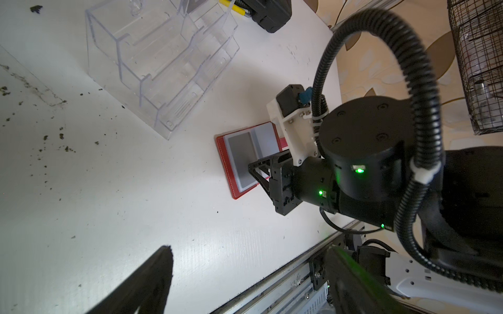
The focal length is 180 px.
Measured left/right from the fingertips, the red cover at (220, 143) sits 5.0 centimetres left.
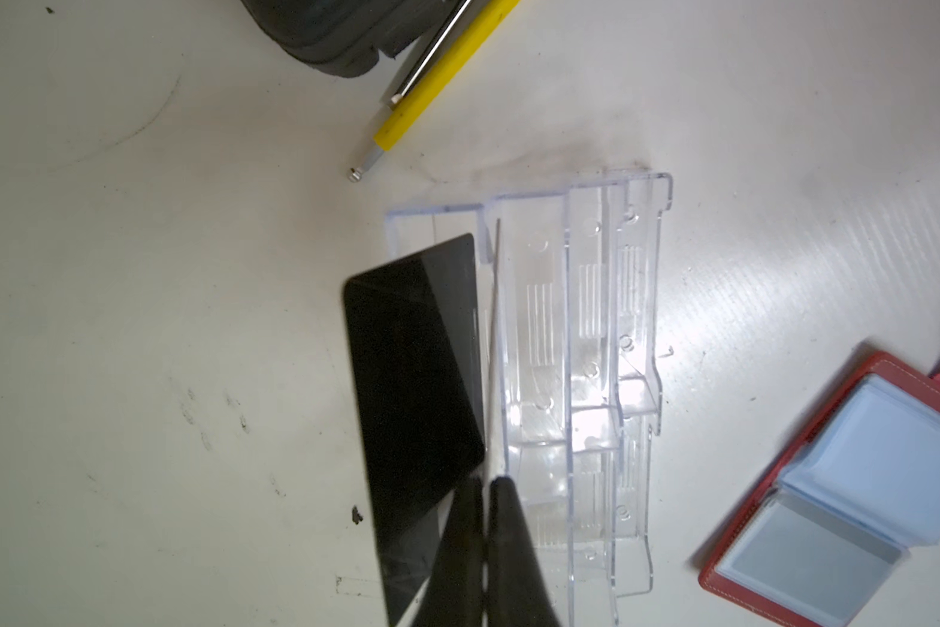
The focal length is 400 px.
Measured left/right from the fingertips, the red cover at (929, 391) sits 23.1 centimetres right.
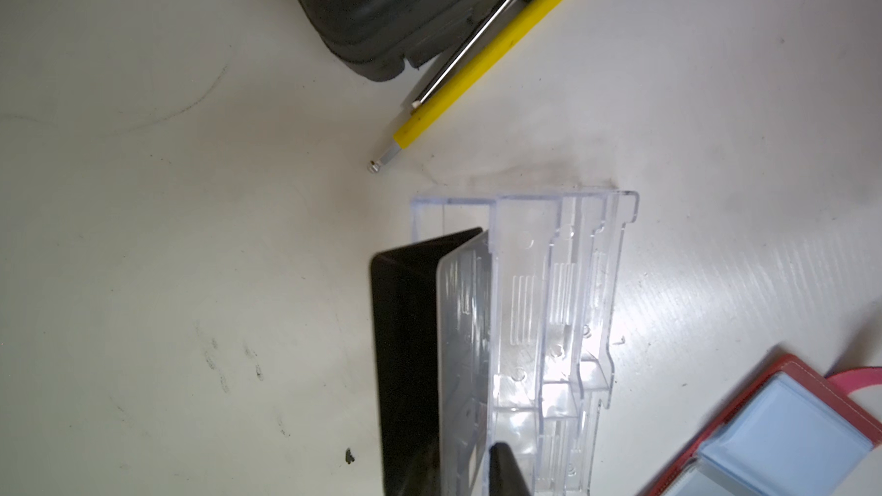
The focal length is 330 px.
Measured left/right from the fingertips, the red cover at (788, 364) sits 20.2 centimetres right.
